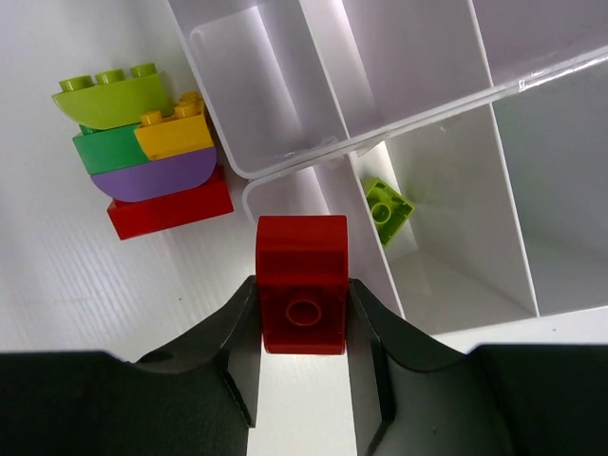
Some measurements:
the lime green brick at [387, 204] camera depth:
234 mm
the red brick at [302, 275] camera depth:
128 mm
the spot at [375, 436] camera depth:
80 mm
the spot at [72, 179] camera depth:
216 mm
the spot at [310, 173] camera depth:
234 mm
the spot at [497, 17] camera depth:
184 mm
